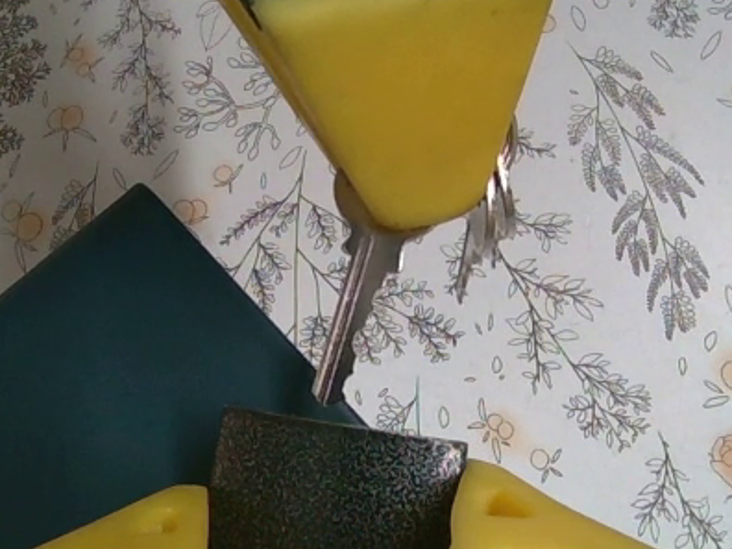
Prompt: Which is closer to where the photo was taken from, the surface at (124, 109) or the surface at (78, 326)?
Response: The surface at (78, 326).

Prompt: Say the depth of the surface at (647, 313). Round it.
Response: ~0.23m.

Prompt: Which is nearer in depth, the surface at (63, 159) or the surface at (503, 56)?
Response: The surface at (503, 56).

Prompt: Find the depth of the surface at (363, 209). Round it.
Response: ~0.10m.

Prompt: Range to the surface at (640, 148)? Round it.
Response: ~0.25m.

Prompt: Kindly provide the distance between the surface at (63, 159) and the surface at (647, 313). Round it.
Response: ~0.22m.

